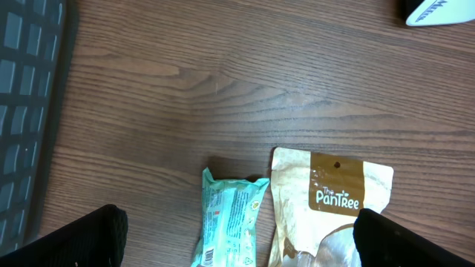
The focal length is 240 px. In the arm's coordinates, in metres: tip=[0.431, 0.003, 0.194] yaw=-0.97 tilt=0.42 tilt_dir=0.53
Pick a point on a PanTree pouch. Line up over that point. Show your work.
PanTree pouch: pixel (325, 185)
Going straight down, the gripper lands at: (232, 155)
Error right in the picture ≈ 0.106 m
Error up in the picture ≈ -0.030 m
Picture right, in the arm's axes = (cos(yaw), sin(yaw)) = (cos(-0.97), sin(-0.97)) = (0.565, -0.825)
Picture up, in the arm's axes = (-sin(yaw), cos(yaw)) = (0.825, 0.565)
Move = error right * picture right + error up * picture up = 0.106 * (0.565, -0.825) + (-0.030) * (0.825, 0.565) = (0.035, -0.104) m
Target = tip + move = (0.431, 0.003) + (0.035, -0.104) = (0.466, -0.101) m
Length of the move = sqrt(0.035^2 + (-0.104)^2) = 0.110 m
Lined up before the move (within 0.02 m)? 0.110 >= 0.02, so no
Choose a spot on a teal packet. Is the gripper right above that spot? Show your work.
Teal packet: pixel (231, 196)
Going straight down, the gripper lands at: (232, 155)
Error right in the picture ≈ 0.000 m
Error up in the picture ≈ -0.042 m
Picture right, in the arm's axes = (cos(yaw), sin(yaw)) = (cos(-0.97), sin(-0.97)) = (0.565, -0.825)
Picture up, in the arm's axes = (-sin(yaw), cos(yaw)) = (0.825, 0.565)
Move = error right * picture right + error up * picture up = 0.000 * (0.565, -0.825) + (-0.042) * (0.825, 0.565) = (-0.035, -0.024) m
Target = tip + move = (0.431, 0.003) + (-0.035, -0.024) = (0.396, -0.021) m
Length of the move = sqrt((-0.035)^2 + (-0.024)^2) = 0.042 m
Lined up (within 0.02 m)? 0.042 >= 0.02, so no
